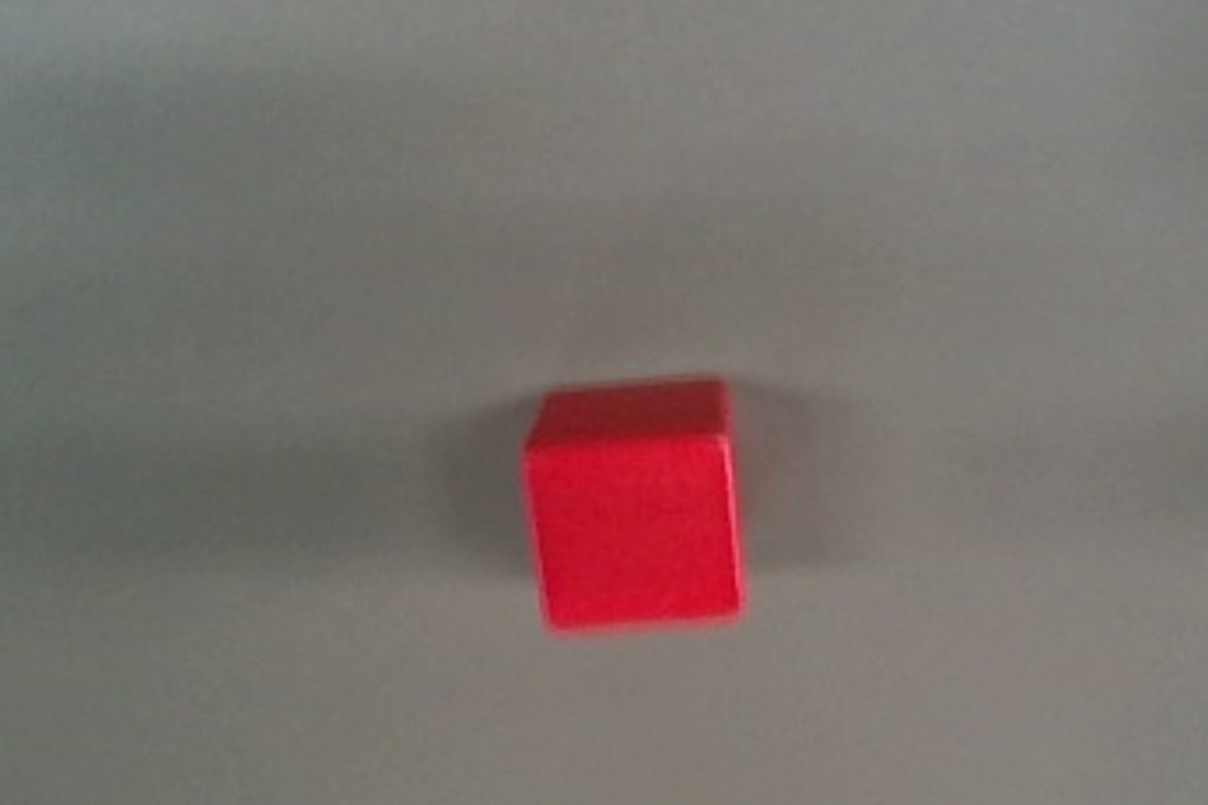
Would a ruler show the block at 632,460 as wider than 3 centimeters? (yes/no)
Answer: Yes
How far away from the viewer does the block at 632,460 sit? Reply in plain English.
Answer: The range from the camera to the block at 632,460 is 32.0 centimeters.
